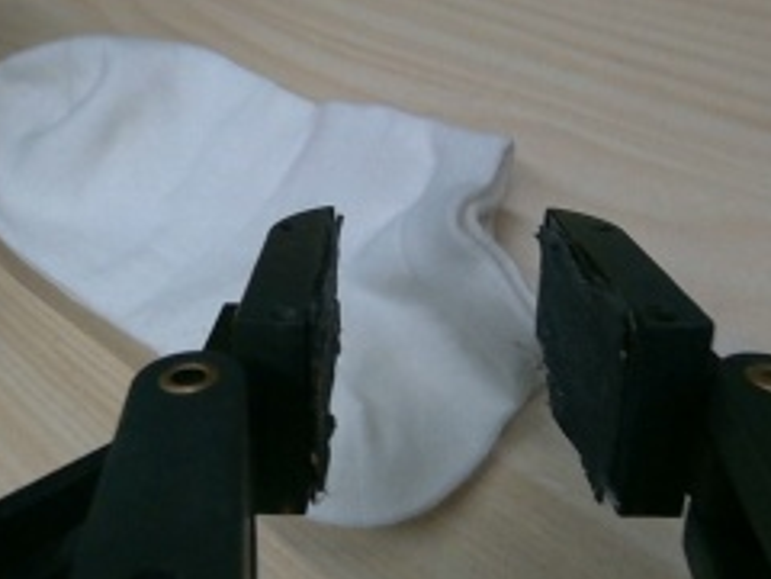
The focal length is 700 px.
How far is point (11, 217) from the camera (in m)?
0.19
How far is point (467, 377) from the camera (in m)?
0.14
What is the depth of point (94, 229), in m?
0.18
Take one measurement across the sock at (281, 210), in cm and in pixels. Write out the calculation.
Actual span ≈ 8.1 cm
Edge pixels: (155, 352), (373, 107)
Span in pixels = sqrt((373 - 155)^2 + (352 - 107)^2) = 328 px
